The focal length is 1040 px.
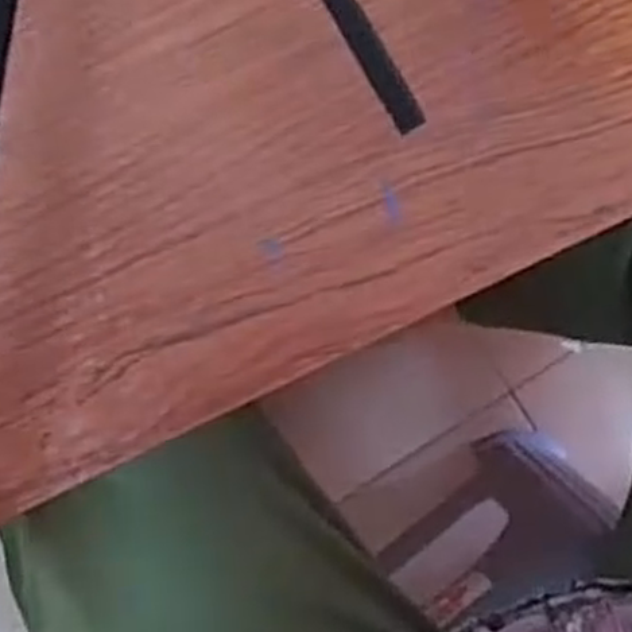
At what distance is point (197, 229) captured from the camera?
1.069 ft

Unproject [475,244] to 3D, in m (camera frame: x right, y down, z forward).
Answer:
(0.050, -0.023, 0.325)

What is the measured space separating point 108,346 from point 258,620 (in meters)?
0.146

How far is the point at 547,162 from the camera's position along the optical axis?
0.327 metres

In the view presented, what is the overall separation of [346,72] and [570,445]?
1.873ft

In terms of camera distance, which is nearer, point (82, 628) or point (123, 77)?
point (123, 77)

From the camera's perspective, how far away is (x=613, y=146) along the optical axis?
0.330 meters

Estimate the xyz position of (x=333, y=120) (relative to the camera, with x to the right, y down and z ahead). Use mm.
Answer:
(6, -62, 329)

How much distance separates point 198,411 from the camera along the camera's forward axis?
32.1cm

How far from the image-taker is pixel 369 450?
3.076ft

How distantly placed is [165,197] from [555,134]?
0.412 feet

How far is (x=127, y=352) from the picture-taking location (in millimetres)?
320

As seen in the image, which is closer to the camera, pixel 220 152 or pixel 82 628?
pixel 220 152

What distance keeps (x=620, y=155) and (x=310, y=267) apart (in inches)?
4.21

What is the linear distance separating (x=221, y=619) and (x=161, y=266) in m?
0.154

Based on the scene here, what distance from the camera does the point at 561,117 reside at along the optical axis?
0.328 meters

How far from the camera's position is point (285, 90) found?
0.330m

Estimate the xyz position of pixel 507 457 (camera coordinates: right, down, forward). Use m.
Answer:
(0.145, 0.106, 0.779)

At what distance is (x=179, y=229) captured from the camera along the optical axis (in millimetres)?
325

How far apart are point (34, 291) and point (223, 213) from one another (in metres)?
0.061
